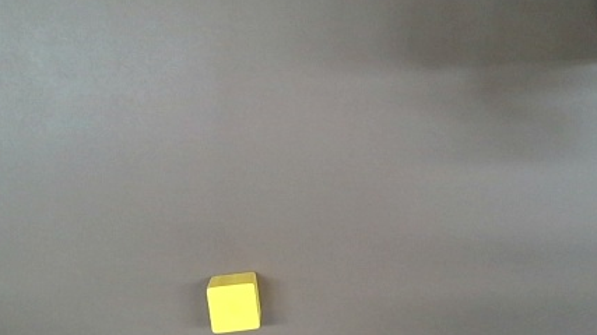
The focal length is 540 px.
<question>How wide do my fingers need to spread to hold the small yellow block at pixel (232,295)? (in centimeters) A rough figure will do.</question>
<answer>about 5 centimeters</answer>
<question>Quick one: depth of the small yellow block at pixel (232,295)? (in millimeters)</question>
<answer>about 553 millimeters</answer>
